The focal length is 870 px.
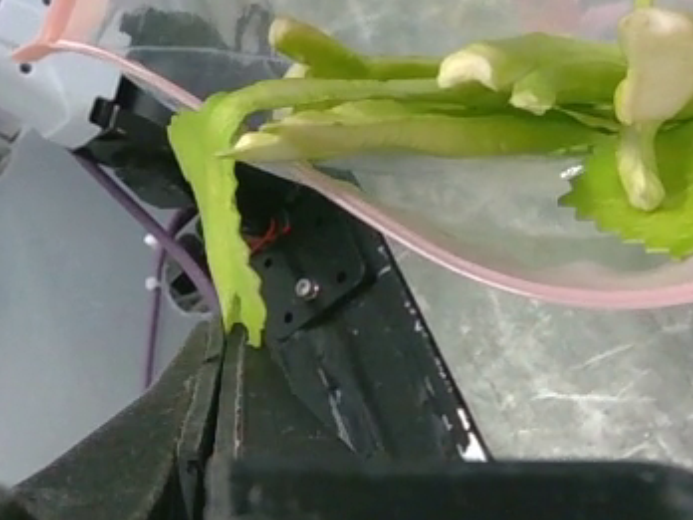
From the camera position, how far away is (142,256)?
1.943ft

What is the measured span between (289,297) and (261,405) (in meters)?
0.39

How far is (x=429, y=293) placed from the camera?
447 millimetres

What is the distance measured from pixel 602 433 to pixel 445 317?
0.10 metres

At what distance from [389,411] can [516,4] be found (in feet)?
0.74

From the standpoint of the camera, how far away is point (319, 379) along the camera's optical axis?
46.6 cm

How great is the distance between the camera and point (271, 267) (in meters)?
0.51

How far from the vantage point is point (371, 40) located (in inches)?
20.88

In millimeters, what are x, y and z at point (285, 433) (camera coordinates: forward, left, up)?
(93, 7, -18)

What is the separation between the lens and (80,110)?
0.40 metres

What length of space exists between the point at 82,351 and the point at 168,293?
0.10 meters

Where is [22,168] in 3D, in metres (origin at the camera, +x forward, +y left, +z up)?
(0.736, 0.286, 0.080)

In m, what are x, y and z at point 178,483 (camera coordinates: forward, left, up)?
(0.077, 0.015, -0.020)

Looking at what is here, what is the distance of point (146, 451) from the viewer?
0.284ft

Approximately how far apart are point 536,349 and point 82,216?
0.39 m

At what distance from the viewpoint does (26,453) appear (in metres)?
0.60

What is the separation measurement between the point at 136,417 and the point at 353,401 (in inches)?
14.07

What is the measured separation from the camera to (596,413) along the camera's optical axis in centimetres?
37.9
